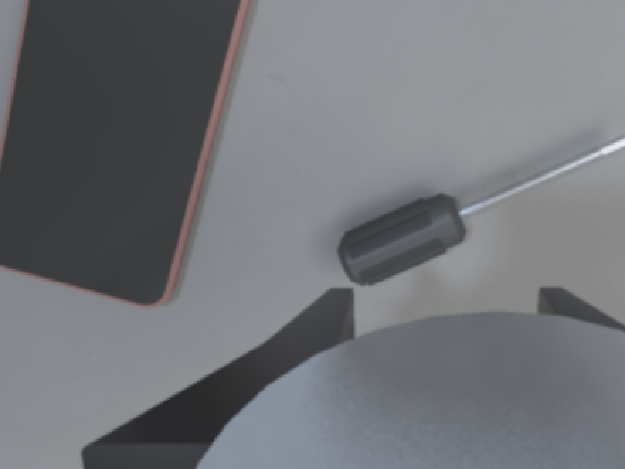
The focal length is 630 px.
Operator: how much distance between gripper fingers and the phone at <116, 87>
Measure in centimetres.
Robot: 14.3 centimetres
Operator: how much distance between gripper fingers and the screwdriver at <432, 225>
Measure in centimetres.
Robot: 7.1 centimetres
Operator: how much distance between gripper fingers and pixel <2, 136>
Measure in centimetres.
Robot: 17.4 centimetres
